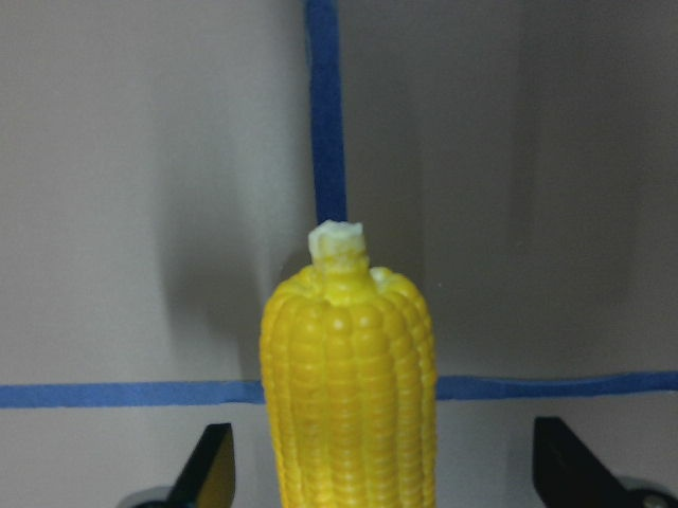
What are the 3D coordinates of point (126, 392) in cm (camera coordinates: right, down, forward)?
(-8.1, 5.1, 18.4)

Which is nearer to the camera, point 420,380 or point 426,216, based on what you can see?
point 420,380

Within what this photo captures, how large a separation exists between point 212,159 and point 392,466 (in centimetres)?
10.8

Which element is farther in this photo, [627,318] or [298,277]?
[627,318]

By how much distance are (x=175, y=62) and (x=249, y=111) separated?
0.027 metres

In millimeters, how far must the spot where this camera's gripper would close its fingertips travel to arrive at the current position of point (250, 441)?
57

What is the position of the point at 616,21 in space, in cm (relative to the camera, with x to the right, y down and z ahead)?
(8.1, -6.9, 14.4)

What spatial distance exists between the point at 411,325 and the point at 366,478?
44 millimetres

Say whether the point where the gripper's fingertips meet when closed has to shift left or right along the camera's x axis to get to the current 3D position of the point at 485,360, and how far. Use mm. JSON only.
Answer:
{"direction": "right", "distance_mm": 39}

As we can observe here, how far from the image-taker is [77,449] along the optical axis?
0.629 feet

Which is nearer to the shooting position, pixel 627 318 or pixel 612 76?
pixel 612 76

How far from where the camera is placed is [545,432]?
136 millimetres

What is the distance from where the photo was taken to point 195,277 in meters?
0.171

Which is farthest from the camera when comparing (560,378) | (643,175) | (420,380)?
(560,378)

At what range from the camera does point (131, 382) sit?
7.20 inches

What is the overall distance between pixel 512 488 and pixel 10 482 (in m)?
0.200

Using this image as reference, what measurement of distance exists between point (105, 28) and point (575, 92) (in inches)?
5.70

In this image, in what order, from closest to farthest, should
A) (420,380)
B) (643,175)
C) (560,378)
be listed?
(420,380)
(643,175)
(560,378)

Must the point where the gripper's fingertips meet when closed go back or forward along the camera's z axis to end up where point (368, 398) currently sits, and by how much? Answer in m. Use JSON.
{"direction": "back", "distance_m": 0.034}

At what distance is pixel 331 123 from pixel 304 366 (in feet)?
0.250

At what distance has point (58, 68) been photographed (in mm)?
153

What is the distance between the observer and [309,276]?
13.9cm

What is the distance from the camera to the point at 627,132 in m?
0.152

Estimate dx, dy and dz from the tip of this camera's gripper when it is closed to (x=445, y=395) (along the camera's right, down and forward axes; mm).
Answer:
(25, -7, 19)

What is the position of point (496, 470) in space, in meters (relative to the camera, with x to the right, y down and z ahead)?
(0.059, 0.082, 0.187)

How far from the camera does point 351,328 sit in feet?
0.410

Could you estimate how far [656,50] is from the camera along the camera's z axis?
145mm
